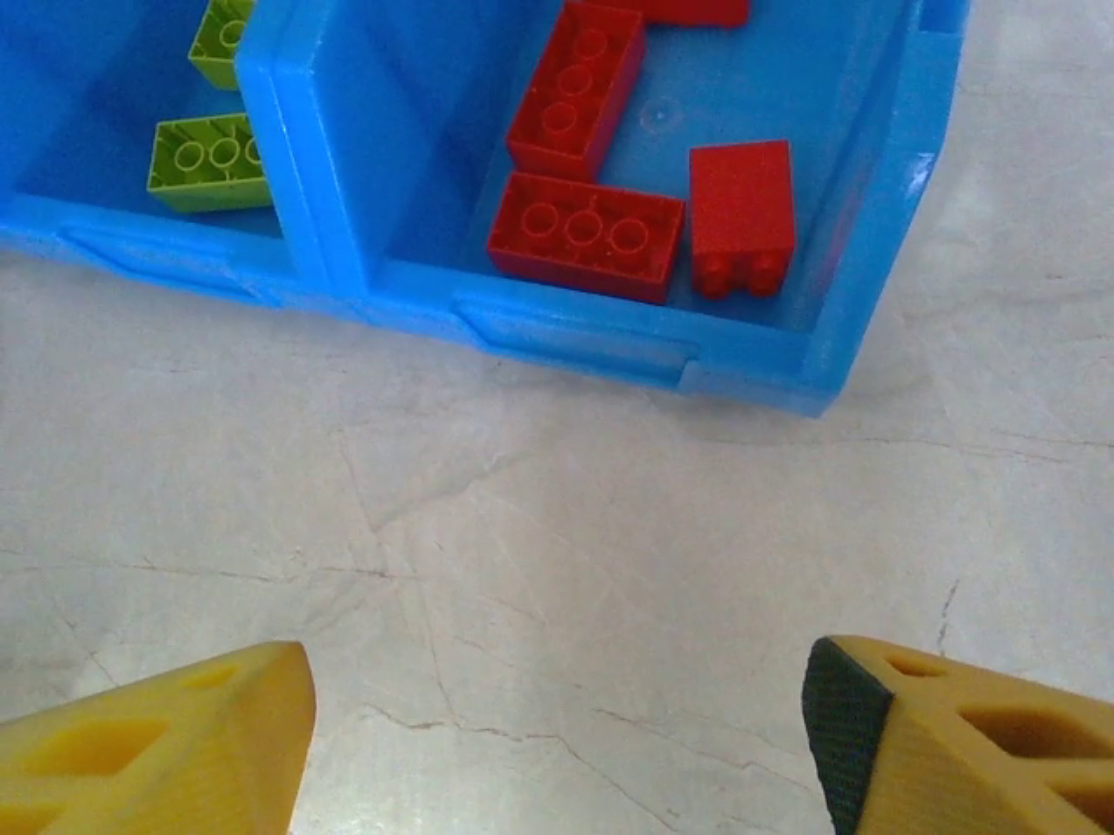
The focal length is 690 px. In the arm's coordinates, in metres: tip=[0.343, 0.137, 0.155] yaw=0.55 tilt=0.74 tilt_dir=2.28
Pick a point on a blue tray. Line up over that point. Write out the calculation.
Blue tray: at (380, 105)
Where the gripper would land: (621, 636)
Offset right in the image ≈ -0.058 m
Offset up in the image ≈ 0.148 m
Image right, in the arm's axes = (cos(yaw), sin(yaw)) = (cos(0.55), sin(0.55)) = (0.853, 0.523)
Image up, in the arm's axes = (-sin(yaw), cos(yaw)) = (-0.523, 0.853)
Move = offset right × image right + offset up × image up = -0.058 × (0.853, 0.523) + 0.148 × (-0.523, 0.853) = (-0.127, 0.096) m
New position = tip + move = (0.343, 0.137) + (-0.127, 0.096) = (0.216, 0.233) m
Length of the move = √((-0.127)² + 0.096²) = 0.159 m
Already lined up (within 0.02 m)? 0.159 ≥ 0.02, so no
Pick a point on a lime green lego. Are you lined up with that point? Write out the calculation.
Lime green lego: at (206, 166)
Where the gripper would land: (621, 636)
Offset right in the image ≈ -0.160 m
Offset up in the image ≈ 0.184 m
Image right, in the arm's axes = (cos(yaw), sin(yaw)) = (cos(0.55), sin(0.55)) = (0.853, 0.523)
Image up, in the arm's axes = (-sin(yaw), cos(yaw)) = (-0.523, 0.853)
Move = offset right × image right + offset up × image up = -0.160 × (0.853, 0.523) + 0.184 × (-0.523, 0.853) = (-0.233, 0.073) m
New position = tip + move = (0.343, 0.137) + (-0.233, 0.073) = (0.110, 0.210) m
Length of the move = √((-0.233)² + 0.073²) = 0.244 m
Lined up (within 0.02 m)? 0.244 ≥ 0.02, so no
